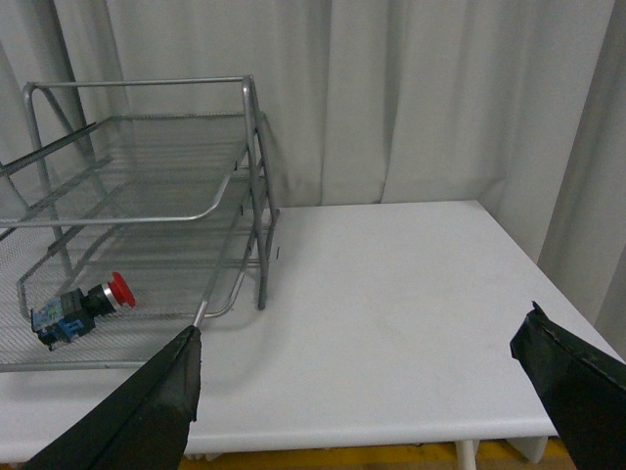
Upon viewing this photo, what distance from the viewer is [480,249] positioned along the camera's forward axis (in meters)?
0.617

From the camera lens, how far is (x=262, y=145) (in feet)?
2.063

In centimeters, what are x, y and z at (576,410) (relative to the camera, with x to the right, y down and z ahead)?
(5.5, 3.6, 8.1)

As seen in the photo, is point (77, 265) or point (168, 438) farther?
point (77, 265)

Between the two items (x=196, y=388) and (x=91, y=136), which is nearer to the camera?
(x=196, y=388)

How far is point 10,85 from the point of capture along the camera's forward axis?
59.9cm

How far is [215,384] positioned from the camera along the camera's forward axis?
16.06 inches

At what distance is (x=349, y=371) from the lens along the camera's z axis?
1.375 feet

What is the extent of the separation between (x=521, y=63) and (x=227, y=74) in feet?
1.547

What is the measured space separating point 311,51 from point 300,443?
542mm

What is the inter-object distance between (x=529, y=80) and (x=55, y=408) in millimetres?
782

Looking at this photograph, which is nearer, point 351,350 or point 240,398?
point 240,398

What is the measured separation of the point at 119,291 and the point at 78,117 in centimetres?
42.4

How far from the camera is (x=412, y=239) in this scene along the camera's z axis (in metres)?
0.649

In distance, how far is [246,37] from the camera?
58.3 cm

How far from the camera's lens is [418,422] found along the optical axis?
36.5cm

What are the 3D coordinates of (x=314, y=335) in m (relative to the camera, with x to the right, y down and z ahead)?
(0.001, 0.114, 0.467)
